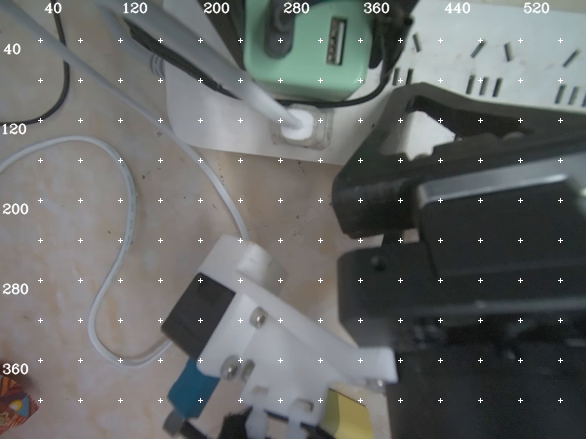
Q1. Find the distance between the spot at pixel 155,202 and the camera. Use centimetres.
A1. The camera sees the spot at pixel 155,202 at a depth of 17.7 cm.

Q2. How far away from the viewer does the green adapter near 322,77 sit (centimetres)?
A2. From the viewpoint of this photo, the green adapter near 322,77 is 7.5 cm away.

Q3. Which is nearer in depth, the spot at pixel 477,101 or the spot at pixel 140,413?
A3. Looking at the spot at pixel 477,101 and the spot at pixel 140,413, what sits nearer the lens is the spot at pixel 477,101.

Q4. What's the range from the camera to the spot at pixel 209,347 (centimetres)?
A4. From the look of it, the spot at pixel 209,347 is 8.6 cm from the camera.

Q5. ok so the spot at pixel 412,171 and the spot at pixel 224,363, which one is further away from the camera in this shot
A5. Of the spot at pixel 412,171 and the spot at pixel 224,363, the more distant from the viewpoint is the spot at pixel 224,363.

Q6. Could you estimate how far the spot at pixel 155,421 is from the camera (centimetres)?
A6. In this image, the depth of the spot at pixel 155,421 is roughly 24.7 cm.

